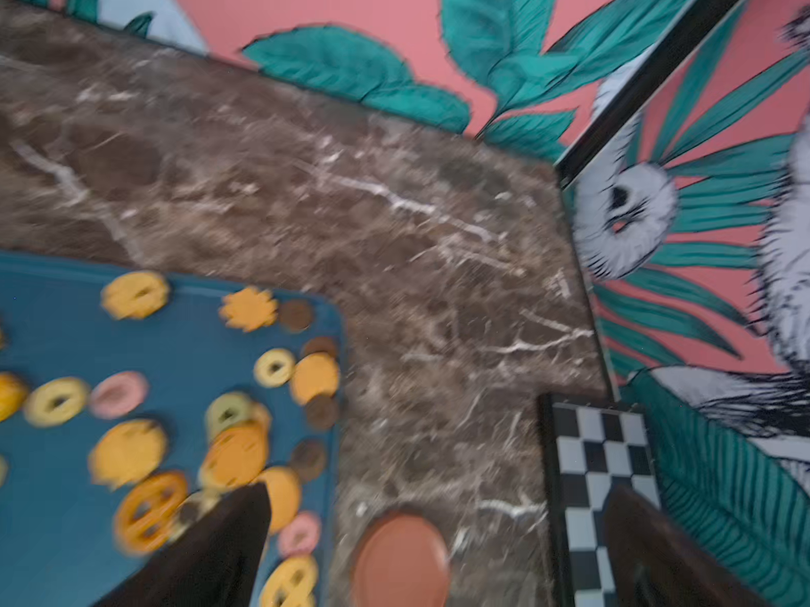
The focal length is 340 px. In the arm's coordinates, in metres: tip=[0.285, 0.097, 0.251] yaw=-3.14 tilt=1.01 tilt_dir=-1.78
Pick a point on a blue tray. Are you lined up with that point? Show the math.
Blue tray: pixel (47, 559)
Spot straight below the gripper: (343, 512)
Error right in the image ≈ -0.184 m
Error up in the image ≈ -0.028 m
Image right, in the arm's axes = (cos(yaw), sin(yaw)) = (cos(-3.14), sin(-3.14)) = (-1.000, -0.002)
Image up, in the arm's axes = (-sin(yaw), cos(yaw)) = (0.002, -1.000)
Move = error right × image right + error up × image up = -0.184 × (-1.000, -0.002) + (-0.028) × (0.002, -1.000) = (0.184, 0.028) m
Goal = tip + move = (0.285, 0.097) + (0.184, 0.028) = (0.469, 0.125) m
Length of the move = √(0.184² + 0.028²) = 0.186 m
Lined up (within 0.02 m)? 0.186 ≥ 0.02, so no
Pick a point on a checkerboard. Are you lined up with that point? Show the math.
Checkerboard: pixel (596, 444)
Spot straight below the gripper: (343, 512)
Error right in the image ≈ 0.262 m
Error up in the image ≈ 0.066 m
Image right, in the arm's axes = (cos(yaw), sin(yaw)) = (cos(-3.14), sin(-3.14)) = (-1.000, -0.002)
Image up, in the arm's axes = (-sin(yaw), cos(yaw)) = (0.002, -1.000)
Move = error right × image right + error up × image up = 0.262 × (-1.000, -0.002) + 0.066 × (0.002, -1.000) = (-0.262, -0.067) m
Goal = tip + move = (0.285, 0.097) + (-0.262, -0.067) = (0.023, 0.030) m
Length of the move = √((-0.262)² + (-0.067)²) = 0.270 m
Lined up (within 0.02 m)? 0.270 ≥ 0.02, so no
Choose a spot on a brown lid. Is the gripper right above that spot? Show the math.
Brown lid: pixel (402, 574)
Spot straight below the gripper: (343, 512)
Error right in the image ≈ 0.051 m
Error up in the image ≈ -0.039 m
Image right, in the arm's axes = (cos(yaw), sin(yaw)) = (cos(-3.14), sin(-3.14)) = (-1.000, -0.002)
Image up, in the arm's axes = (-sin(yaw), cos(yaw)) = (0.002, -1.000)
Move = error right × image right + error up × image up = 0.051 × (-1.000, -0.002) + (-0.039) × (0.002, -1.000) = (-0.051, 0.039) m
Goal = tip + move = (0.285, 0.097) + (-0.051, 0.039) = (0.234, 0.136) m
Length of the move = √((-0.051)² + 0.039²) = 0.064 m
Lined up (within 0.02 m)? 0.064 ≥ 0.02, so no
